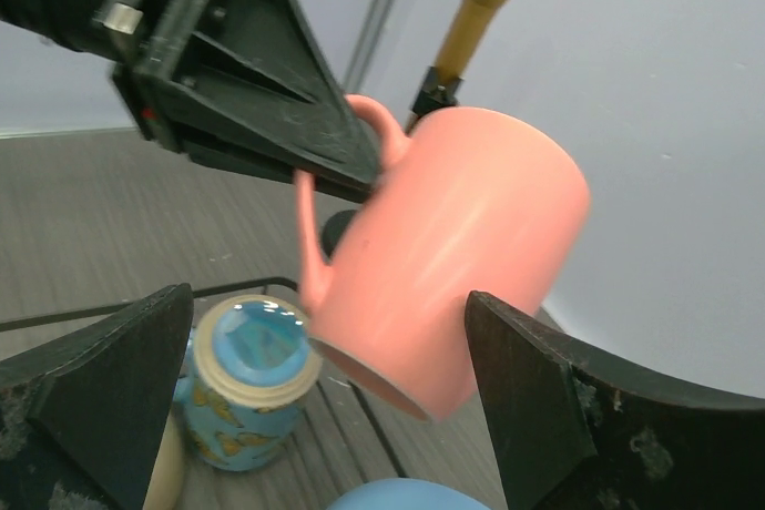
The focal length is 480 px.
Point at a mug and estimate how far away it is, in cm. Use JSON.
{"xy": [251, 357], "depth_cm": 30.2}
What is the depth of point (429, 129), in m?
0.181
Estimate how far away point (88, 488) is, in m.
0.090
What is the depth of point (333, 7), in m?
0.743
